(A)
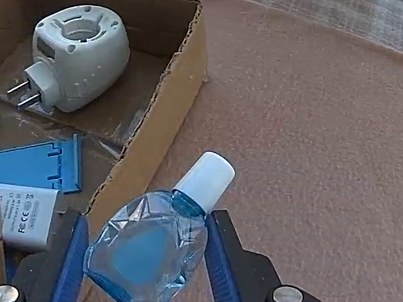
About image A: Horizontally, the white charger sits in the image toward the left.
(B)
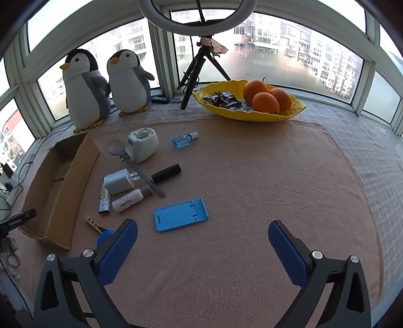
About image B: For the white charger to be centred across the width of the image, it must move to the right.
